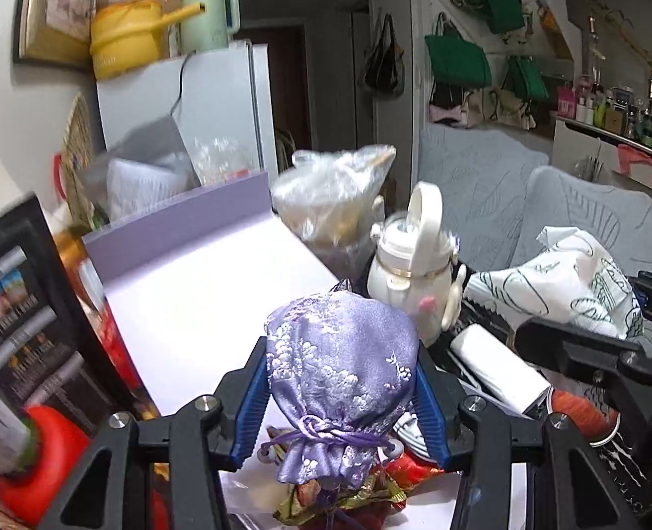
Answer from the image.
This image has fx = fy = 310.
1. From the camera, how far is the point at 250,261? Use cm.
32.0 centimetres
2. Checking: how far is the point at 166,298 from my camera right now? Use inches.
10.5 inches
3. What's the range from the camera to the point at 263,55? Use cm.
71.3 centimetres
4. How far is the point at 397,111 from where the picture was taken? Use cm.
194.9 centimetres
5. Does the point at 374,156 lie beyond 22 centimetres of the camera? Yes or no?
Yes
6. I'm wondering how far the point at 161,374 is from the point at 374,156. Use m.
0.368 metres
